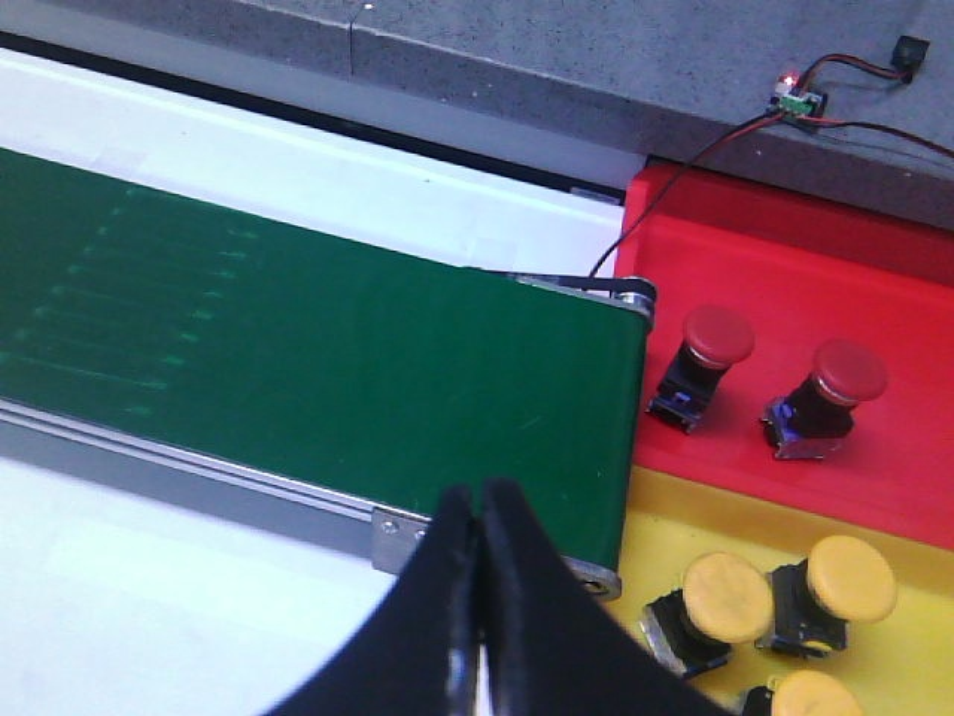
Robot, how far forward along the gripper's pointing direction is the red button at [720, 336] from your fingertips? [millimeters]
268 mm.
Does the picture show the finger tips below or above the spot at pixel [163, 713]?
Above.
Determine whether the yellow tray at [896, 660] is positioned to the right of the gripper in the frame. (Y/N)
Y.
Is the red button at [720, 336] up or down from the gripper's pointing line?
Down.
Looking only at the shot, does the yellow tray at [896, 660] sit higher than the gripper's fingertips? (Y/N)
N.
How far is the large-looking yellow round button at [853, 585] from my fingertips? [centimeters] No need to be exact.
26 cm.
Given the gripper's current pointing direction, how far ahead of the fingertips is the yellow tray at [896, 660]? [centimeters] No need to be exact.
20 cm.
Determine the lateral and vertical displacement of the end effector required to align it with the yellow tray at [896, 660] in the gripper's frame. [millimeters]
Right: 210 mm, down: 211 mm.
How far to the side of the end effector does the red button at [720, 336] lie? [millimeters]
Right: 126 mm.
